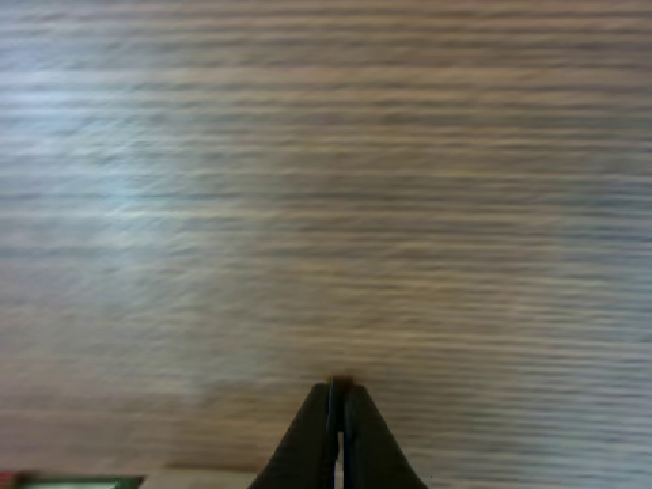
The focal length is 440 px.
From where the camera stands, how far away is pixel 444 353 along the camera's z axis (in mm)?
95

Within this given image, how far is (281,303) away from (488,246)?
46mm

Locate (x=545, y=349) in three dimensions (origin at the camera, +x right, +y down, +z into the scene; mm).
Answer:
(47, 23, 93)

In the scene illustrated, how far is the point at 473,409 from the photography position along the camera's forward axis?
0.096m

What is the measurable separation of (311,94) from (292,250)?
0.033 m

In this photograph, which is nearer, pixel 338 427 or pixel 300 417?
pixel 300 417

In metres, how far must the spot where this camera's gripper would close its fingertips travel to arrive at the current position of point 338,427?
0.006

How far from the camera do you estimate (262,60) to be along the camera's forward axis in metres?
0.090

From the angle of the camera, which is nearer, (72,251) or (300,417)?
(300,417)

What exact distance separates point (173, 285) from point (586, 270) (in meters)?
0.089

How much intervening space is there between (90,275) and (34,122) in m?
0.035

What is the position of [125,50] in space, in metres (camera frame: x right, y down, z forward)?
(-0.042, -0.041, 0.093)

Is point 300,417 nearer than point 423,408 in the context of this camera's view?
Yes

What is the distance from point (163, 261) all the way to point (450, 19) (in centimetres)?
7.8

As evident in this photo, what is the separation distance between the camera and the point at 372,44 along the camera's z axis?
3.45 inches

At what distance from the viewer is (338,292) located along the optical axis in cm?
9.5

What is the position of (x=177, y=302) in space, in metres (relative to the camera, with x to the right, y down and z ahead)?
(-0.033, 0.013, 0.100)

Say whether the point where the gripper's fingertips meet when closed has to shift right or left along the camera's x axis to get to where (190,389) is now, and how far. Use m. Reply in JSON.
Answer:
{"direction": "left", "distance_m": 0.034}

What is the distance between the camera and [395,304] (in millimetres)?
95

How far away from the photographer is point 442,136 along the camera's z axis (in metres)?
0.089

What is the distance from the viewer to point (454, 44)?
0.086 m

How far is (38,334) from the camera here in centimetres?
10.4

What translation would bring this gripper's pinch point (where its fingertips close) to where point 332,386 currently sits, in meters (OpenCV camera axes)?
(-0.001, -0.003, 0.004)

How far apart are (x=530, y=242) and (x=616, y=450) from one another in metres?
0.051
